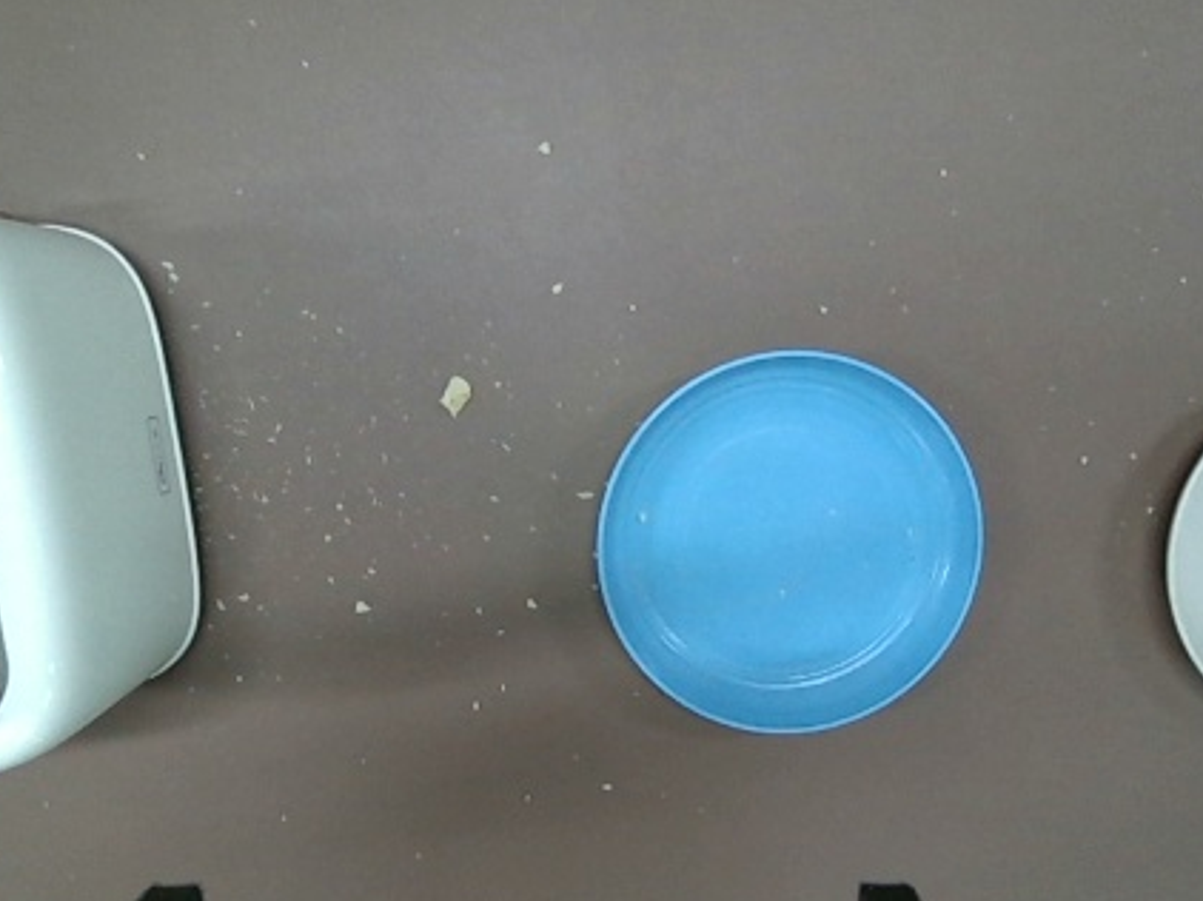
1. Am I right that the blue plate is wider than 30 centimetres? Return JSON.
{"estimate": false}
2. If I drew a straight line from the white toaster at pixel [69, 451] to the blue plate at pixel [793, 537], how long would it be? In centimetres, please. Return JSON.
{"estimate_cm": 34.4}
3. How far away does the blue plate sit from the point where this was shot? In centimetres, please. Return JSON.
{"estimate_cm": 57.9}
